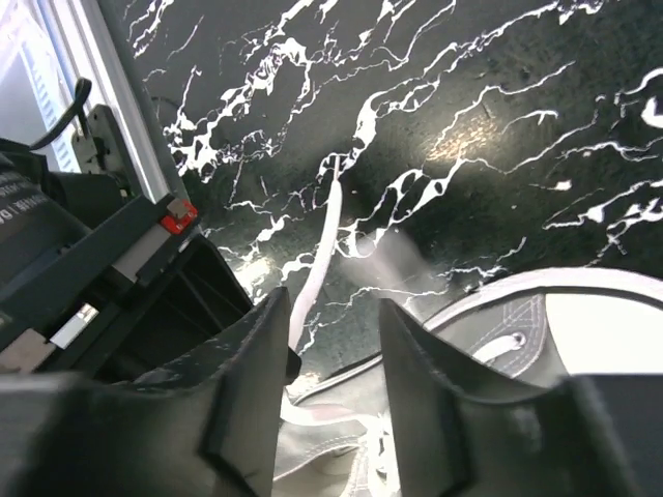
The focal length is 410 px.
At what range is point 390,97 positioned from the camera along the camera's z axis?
0.252 meters

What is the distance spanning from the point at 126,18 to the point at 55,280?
0.375 meters

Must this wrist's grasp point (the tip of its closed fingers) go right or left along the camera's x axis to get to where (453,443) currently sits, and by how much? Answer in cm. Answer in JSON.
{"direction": "right", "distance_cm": 1.8}

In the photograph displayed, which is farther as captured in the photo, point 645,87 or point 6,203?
point 645,87

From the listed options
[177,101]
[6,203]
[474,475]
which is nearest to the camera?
[474,475]

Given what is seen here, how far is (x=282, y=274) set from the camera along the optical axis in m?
0.310

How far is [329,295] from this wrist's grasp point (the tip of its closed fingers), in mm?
141

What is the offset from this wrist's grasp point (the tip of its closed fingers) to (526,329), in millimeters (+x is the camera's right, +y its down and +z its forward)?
(91, 17, 39)

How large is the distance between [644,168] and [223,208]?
0.280 m

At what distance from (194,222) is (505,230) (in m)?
0.164

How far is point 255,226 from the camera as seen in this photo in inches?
12.59

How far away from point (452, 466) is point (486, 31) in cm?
23.1

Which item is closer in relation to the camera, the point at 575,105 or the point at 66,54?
the point at 575,105

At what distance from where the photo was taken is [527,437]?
0.040 m

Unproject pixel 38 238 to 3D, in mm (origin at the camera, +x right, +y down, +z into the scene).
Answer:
(-85, -4, 115)

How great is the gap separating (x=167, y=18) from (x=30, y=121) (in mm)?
262

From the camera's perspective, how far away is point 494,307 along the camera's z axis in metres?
0.206

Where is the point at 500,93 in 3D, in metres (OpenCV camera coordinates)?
(0.090, -0.087, 0.220)

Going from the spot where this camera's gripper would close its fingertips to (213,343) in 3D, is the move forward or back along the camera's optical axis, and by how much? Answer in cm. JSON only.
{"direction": "back", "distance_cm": 5.1}

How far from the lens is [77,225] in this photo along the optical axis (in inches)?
5.08

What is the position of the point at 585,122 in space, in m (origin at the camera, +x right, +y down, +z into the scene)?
(0.126, -0.065, 0.202)

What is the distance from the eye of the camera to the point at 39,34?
1.469ft

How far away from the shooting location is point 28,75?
472mm

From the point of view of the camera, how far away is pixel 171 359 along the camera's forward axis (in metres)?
0.143

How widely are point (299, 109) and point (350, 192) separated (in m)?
0.072

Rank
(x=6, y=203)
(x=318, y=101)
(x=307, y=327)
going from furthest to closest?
(x=307, y=327) > (x=318, y=101) > (x=6, y=203)

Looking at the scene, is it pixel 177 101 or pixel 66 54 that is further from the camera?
pixel 66 54
